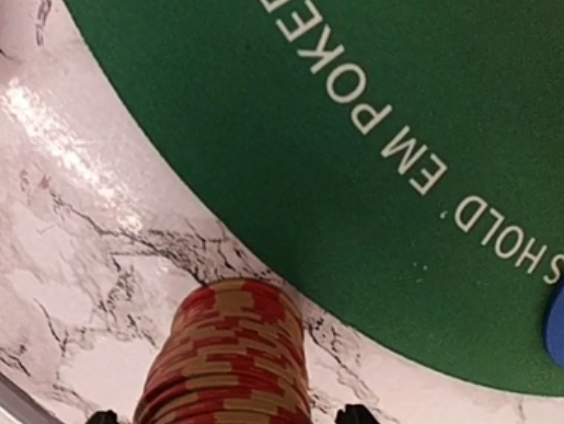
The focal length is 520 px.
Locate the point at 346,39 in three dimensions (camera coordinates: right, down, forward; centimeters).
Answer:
(1.7, -4.3, 12.5)

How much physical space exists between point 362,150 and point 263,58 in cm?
3.5

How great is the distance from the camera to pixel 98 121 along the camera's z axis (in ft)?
0.417

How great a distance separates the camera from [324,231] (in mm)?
141

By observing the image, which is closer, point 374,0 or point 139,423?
point 139,423

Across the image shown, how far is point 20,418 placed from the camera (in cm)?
16.0

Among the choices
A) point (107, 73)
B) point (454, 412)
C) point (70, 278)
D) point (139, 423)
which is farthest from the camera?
point (454, 412)

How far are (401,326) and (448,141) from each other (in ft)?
0.189

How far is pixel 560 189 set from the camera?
0.146 metres

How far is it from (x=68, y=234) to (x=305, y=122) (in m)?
0.072

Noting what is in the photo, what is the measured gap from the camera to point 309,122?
5.15 inches

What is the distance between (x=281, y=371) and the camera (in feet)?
0.351

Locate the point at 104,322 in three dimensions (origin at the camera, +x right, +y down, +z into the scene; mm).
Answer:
(-52, 34, 148)

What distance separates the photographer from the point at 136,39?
119 millimetres

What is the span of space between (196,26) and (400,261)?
8.5 centimetres

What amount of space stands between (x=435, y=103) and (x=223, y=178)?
0.195 feet

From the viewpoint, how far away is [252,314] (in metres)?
0.129

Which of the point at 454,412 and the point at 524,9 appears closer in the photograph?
the point at 524,9

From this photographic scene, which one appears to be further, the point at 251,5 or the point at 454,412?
the point at 454,412

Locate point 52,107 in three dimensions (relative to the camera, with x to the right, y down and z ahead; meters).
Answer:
(-0.060, -0.027, 0.125)

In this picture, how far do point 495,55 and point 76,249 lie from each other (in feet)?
0.422

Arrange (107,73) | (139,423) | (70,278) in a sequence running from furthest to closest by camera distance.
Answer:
1. (70,278)
2. (107,73)
3. (139,423)

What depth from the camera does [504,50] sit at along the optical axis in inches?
5.10
